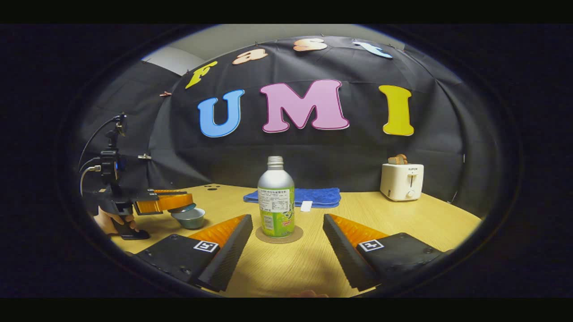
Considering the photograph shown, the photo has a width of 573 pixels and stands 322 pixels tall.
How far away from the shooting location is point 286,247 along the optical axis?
224 mm

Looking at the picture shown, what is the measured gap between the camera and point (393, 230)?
0.20 metres

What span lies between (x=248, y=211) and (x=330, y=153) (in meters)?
0.40

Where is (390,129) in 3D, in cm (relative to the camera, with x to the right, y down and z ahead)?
(41.0, -16.3, 44.7)

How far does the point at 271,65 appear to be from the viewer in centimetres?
54.0

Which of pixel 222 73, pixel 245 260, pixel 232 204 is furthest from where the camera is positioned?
pixel 222 73

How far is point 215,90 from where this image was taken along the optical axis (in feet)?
2.01

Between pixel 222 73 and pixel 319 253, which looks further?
pixel 222 73

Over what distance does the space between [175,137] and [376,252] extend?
104.2 centimetres

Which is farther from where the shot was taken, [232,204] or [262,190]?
[232,204]

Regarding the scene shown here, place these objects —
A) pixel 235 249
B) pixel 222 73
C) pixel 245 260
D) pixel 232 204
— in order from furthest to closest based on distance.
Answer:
pixel 222 73
pixel 232 204
pixel 245 260
pixel 235 249

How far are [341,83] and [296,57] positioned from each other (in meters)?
0.28

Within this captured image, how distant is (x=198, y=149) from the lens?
0.69 metres

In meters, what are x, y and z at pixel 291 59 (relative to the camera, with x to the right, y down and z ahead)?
(0.014, -0.581, 0.509)

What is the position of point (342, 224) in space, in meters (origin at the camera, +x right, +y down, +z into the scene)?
(0.054, 0.068, 0.125)

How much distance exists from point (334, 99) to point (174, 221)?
2.446 feet

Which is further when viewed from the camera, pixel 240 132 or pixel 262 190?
pixel 240 132

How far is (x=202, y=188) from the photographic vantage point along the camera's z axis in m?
0.70

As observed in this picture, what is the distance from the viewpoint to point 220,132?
641 mm

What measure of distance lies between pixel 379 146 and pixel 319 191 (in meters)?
0.33

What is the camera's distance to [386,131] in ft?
1.50

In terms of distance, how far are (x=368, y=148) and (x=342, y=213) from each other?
1.053ft

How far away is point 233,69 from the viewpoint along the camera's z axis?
1.873 ft
